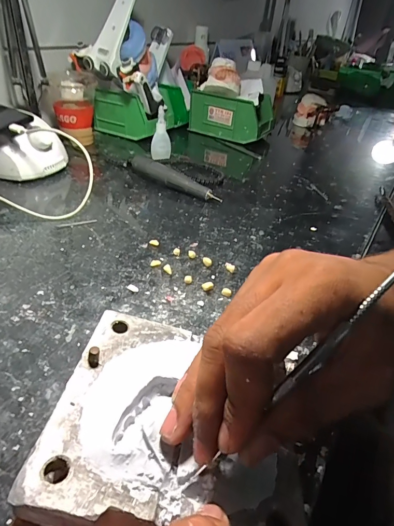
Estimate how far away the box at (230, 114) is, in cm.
73.6
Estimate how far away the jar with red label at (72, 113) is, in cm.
62.1
